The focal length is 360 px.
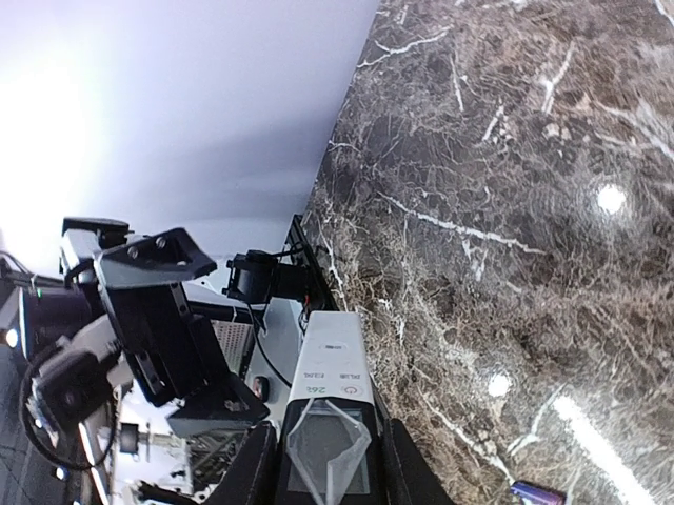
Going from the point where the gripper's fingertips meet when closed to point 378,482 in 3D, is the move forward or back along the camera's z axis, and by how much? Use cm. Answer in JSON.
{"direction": "back", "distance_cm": 1.9}

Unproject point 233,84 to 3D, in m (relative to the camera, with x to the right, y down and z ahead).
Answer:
(-0.182, -0.327, 0.631)

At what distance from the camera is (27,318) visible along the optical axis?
0.668 feet

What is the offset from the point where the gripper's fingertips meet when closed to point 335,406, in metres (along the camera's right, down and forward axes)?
(0.002, -0.003, 0.015)

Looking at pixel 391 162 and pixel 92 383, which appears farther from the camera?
pixel 391 162

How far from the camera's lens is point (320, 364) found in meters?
0.138

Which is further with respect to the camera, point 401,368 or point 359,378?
point 401,368

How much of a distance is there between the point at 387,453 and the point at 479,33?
0.409m

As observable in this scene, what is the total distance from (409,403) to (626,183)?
0.288 m

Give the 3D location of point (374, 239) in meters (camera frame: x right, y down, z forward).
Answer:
(0.063, -0.019, 0.478)

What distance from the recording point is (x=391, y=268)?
42.6 centimetres

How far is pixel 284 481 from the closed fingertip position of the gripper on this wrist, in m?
0.023

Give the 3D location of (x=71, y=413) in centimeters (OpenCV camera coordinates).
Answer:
(-14.8, 9.3, 15.8)

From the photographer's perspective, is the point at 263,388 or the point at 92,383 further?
the point at 263,388

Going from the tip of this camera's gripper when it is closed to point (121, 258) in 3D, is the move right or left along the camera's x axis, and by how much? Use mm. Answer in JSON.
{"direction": "left", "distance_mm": 122}

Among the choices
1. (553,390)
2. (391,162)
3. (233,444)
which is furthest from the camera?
(233,444)

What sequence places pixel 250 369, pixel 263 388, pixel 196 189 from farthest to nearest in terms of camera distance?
pixel 250 369
pixel 263 388
pixel 196 189

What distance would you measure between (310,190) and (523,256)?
0.591 metres

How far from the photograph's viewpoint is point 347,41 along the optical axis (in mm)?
636

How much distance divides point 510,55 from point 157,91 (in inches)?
23.91

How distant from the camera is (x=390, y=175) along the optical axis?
0.462m

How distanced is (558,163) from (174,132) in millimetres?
658

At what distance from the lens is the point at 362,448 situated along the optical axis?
3.48 inches

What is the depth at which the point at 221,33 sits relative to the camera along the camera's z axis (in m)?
0.574

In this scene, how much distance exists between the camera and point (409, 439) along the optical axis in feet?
0.261

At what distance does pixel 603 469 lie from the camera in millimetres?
152

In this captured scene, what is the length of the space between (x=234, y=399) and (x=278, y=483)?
165 millimetres
